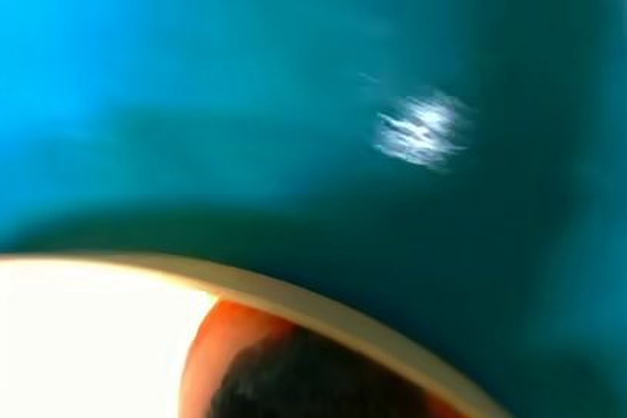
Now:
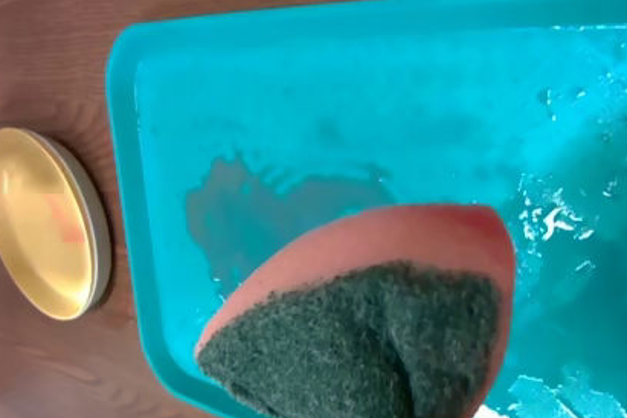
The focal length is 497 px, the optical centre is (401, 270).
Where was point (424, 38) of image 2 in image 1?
out of view
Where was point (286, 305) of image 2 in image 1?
moved
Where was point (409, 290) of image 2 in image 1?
moved
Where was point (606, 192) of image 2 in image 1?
out of view
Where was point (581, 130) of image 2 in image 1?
out of view
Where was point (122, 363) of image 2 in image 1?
out of view
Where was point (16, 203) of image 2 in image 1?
out of view
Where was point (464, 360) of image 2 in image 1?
moved
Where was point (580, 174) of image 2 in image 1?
out of view
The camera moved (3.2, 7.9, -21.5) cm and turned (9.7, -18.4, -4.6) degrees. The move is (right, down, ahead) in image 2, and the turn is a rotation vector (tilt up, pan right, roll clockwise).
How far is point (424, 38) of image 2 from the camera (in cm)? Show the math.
Same point in image 1: out of view, so can't triangulate
Depth ≈ 26.4 cm
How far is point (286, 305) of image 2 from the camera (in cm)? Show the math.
Same point in image 1: it moved, so can't triangulate
Depth ≈ 8.0 cm
